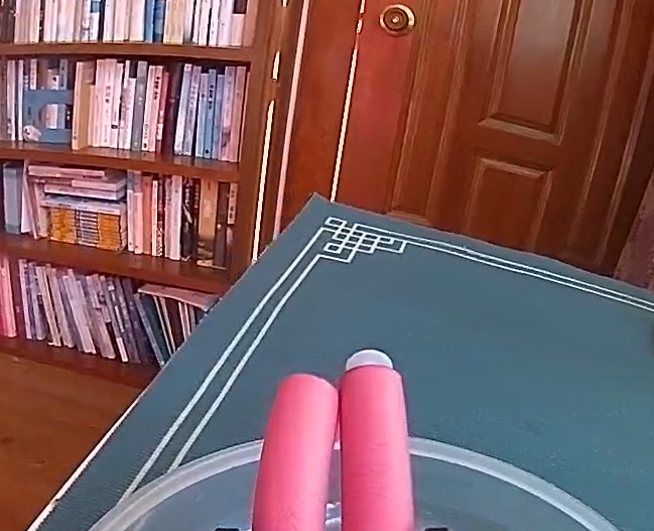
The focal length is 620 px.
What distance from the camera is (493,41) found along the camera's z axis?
1.241m

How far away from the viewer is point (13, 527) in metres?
1.004

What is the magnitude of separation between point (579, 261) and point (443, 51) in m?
0.562

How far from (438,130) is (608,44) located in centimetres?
43.1

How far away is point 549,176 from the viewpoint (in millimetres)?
1315

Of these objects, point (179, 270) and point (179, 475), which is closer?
point (179, 475)

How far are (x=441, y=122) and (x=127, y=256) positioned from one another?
777 mm

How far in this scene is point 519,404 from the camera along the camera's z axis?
0.338 m

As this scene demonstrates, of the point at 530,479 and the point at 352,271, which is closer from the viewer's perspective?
the point at 530,479

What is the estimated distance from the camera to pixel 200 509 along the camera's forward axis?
0.203m

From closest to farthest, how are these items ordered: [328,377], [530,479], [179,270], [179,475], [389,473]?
[389,473] → [179,475] → [530,479] → [328,377] → [179,270]

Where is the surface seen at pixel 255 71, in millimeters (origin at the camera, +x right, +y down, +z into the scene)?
(-138, -388, 1180)

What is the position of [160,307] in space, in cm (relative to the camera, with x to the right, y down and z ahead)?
(-39.6, 9.3, 144.3)

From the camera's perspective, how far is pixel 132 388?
1473 millimetres

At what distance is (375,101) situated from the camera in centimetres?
134.3

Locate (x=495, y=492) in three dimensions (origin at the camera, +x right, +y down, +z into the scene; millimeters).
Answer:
(67, 87, 225)

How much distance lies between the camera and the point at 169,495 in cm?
19.8

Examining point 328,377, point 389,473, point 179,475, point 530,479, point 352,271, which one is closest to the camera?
point 389,473

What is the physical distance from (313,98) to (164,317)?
2.039ft

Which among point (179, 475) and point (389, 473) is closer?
point (389, 473)

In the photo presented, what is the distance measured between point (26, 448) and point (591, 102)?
1.448 meters

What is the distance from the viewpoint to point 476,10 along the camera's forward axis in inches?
48.19

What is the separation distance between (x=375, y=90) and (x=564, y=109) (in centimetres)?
41.4
